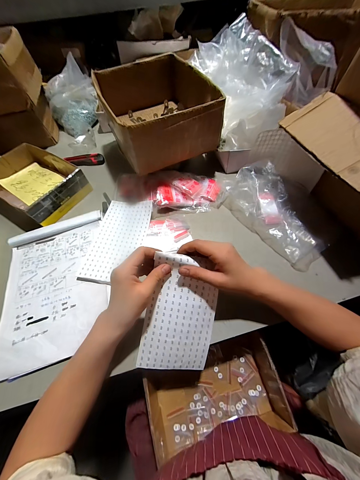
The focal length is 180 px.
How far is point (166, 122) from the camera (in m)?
0.435
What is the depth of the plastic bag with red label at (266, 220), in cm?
45.0
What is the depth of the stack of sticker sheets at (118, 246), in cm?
43.9
